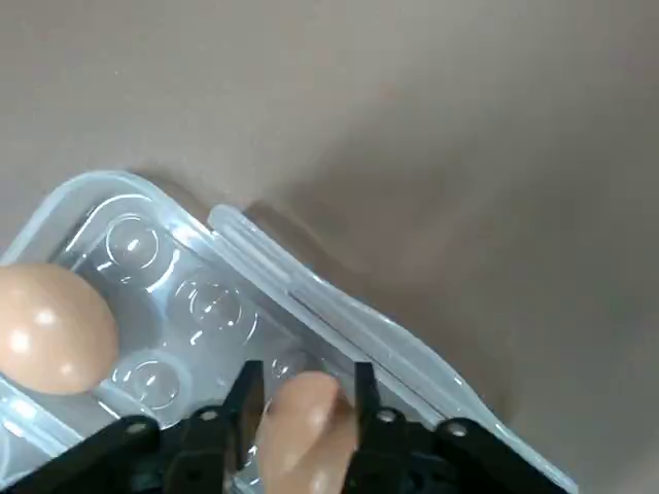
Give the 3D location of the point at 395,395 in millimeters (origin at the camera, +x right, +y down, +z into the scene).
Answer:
(29, 64, 177)

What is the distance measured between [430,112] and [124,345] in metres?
0.174

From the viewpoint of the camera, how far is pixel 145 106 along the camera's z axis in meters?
0.176

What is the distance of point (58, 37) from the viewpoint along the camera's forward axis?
0.567 feet

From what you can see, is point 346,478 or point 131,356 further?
point 131,356

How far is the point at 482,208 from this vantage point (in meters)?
0.183

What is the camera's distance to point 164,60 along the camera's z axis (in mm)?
174

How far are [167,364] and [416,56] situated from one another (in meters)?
0.179

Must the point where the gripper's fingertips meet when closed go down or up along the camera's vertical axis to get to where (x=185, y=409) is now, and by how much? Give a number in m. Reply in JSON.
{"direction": "down", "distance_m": 0.023}

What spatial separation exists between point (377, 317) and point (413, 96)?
9.9 cm

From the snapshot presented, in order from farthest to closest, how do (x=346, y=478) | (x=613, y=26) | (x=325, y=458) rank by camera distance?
1. (x=613, y=26)
2. (x=325, y=458)
3. (x=346, y=478)

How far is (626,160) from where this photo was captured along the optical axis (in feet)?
0.597

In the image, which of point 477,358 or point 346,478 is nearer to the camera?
point 346,478

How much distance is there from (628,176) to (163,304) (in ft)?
0.725

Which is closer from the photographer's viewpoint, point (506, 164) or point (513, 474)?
point (513, 474)

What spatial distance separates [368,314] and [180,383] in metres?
0.095

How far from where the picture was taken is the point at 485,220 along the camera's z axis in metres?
0.183

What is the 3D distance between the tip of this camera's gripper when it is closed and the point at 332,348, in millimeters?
25

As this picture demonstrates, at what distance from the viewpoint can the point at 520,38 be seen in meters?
0.176

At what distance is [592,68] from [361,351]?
0.163 meters

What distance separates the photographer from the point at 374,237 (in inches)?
7.21

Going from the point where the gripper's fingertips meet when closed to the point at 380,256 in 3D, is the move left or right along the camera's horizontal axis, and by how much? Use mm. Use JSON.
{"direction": "right", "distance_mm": 31}

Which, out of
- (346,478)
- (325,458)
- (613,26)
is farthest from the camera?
(613,26)

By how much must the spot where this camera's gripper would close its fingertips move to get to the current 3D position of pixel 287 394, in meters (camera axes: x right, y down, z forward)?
(-0.008, 0.002, -0.008)

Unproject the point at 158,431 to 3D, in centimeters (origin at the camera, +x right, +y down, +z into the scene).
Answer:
(-4.7, 4.8, 10.7)

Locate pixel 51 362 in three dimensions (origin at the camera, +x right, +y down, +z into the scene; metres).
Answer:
(-0.104, 0.041, 0.147)

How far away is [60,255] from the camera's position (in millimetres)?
175
